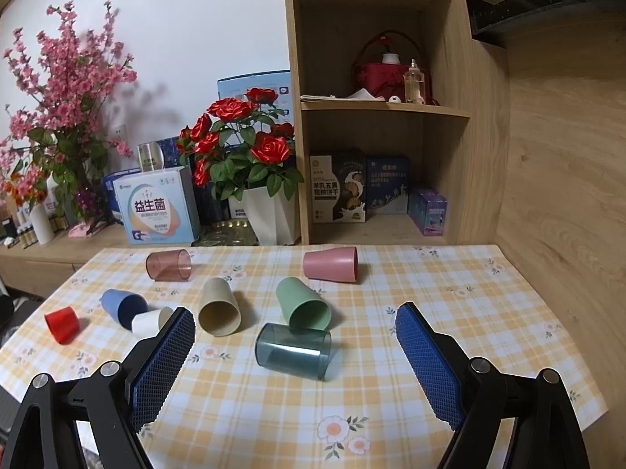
If someone said the teal cup located at [286, 350] is nearer the camera than the red cup located at [336, 264], would they be wrong or right? -> right
If I drag the red cup located at [336, 264] straight toward the blue cup located at [123, 305], which way does it move in the image, right or left? -> left
From the viewpoint of someone looking back toward the camera, is the red cup located at [336, 264] right of the blue cup located at [123, 305]? -> no
Subtracting the camera distance of the teal cup located at [286, 350] from that of the red cup located at [336, 264], is the result positive or negative? -> positive
